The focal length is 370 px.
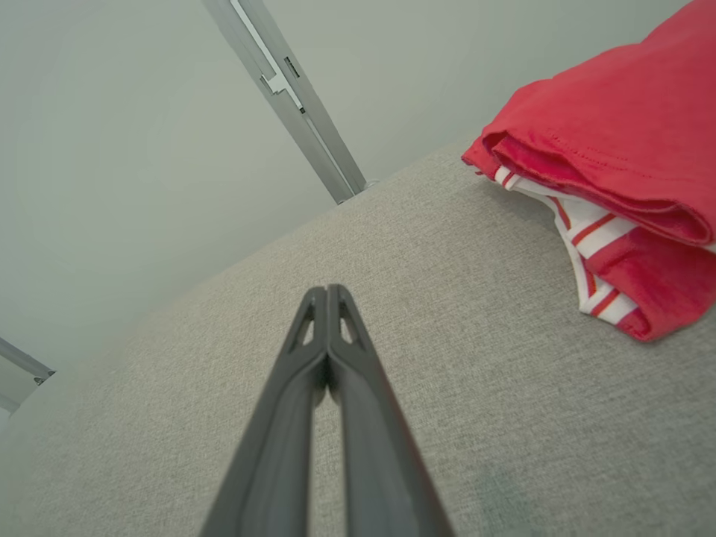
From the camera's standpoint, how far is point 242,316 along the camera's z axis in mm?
340

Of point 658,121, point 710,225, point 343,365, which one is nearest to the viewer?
point 343,365

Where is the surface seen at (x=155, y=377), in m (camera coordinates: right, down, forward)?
(-0.200, 0.108, 0.341)

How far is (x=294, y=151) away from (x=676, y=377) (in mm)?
632

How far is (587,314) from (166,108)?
68.2 centimetres

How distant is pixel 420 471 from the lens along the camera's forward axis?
2.30 inches

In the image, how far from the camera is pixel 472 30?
596 millimetres

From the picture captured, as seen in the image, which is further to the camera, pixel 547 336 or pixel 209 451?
pixel 209 451

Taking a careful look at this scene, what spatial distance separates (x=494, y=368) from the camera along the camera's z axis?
192 mm

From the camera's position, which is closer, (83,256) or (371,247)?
(371,247)

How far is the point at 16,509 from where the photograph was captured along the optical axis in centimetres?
30.6

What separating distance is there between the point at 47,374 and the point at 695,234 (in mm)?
1354

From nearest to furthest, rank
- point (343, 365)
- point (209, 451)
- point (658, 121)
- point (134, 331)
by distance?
point (343, 365) < point (658, 121) < point (209, 451) < point (134, 331)

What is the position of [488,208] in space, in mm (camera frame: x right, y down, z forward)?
(94, -44, 280)

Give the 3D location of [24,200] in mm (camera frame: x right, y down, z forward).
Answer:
(-685, -141, 665)

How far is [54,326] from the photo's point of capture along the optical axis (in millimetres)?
860

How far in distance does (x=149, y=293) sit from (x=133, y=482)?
26.36 inches

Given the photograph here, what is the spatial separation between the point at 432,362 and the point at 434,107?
568 millimetres

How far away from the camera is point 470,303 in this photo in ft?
0.738

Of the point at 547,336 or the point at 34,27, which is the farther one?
the point at 34,27

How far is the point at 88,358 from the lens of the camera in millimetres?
492

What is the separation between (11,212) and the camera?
67.6 centimetres

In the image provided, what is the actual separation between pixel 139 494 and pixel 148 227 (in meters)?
0.618
